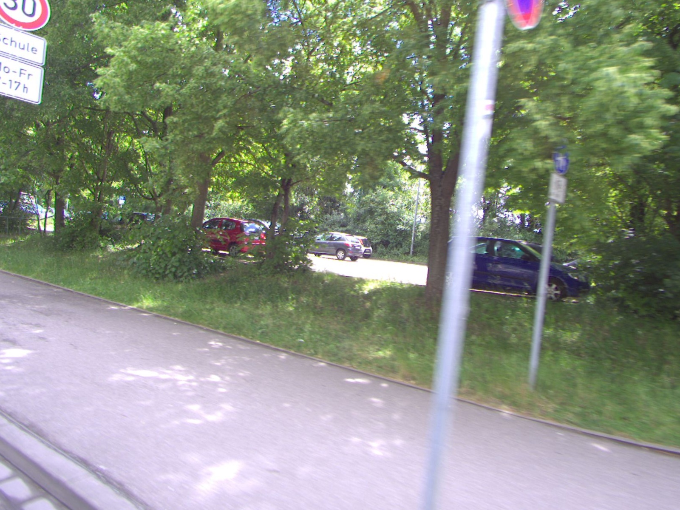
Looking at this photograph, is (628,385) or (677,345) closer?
(628,385)

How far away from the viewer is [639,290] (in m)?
8.10

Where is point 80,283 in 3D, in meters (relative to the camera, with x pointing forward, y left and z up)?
(9.92, 6.13, -0.65)

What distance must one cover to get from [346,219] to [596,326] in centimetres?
2504

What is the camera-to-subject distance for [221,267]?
43.3 feet

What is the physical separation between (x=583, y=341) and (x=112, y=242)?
1645 cm

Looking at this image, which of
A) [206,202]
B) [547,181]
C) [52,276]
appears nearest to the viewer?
[547,181]

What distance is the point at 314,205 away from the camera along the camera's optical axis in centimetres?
3885

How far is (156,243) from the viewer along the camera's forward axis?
1239 centimetres

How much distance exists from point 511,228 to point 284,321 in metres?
21.5

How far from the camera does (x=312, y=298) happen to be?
9636mm

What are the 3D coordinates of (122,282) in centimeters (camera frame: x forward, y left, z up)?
(1088, 566, -69)

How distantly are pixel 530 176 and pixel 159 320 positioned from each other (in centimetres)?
604

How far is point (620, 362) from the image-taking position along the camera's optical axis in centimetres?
643

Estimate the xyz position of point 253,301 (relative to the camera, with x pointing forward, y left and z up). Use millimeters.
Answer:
(9435, 1942, -1020)

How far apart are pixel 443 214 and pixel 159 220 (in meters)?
8.07

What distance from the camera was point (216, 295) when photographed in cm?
978

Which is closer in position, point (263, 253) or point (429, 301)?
point (429, 301)

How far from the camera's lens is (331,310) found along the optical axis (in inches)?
352

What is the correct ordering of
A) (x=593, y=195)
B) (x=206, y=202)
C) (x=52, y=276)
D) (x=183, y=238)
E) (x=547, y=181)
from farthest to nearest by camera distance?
(x=206, y=202), (x=183, y=238), (x=52, y=276), (x=593, y=195), (x=547, y=181)

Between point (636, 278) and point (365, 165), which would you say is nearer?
point (365, 165)

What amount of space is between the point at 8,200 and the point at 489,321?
77.5 ft

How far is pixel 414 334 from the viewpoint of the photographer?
24.1 feet
